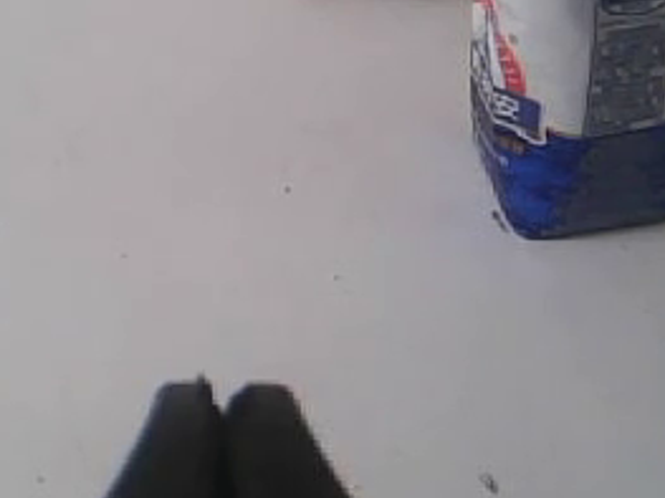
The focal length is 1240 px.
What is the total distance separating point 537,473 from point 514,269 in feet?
0.173

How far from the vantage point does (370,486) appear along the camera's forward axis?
23.9 cm

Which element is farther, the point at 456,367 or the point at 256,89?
the point at 256,89

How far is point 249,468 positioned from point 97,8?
28.0 cm

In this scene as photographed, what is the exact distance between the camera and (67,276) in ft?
0.917

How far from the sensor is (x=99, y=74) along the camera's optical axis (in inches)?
13.14

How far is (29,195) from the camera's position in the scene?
0.299m

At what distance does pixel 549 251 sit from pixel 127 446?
10.3 cm

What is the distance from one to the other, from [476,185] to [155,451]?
205 millimetres

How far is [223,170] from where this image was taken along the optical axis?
0.997 ft

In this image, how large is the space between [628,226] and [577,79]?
51 millimetres

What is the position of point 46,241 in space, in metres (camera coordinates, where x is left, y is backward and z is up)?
(0.067, -0.288, 0.002)

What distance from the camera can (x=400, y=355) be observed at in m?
0.262

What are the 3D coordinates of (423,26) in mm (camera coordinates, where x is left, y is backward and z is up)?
(-25, -344, 62)

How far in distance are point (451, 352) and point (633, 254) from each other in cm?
4.9

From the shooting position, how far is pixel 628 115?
0.255 meters

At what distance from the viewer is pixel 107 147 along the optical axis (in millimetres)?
311

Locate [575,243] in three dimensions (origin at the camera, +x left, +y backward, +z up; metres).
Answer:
(-0.053, -0.284, 0.002)

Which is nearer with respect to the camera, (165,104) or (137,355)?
(137,355)

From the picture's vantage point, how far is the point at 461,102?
1.052 feet

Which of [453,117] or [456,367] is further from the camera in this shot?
[453,117]
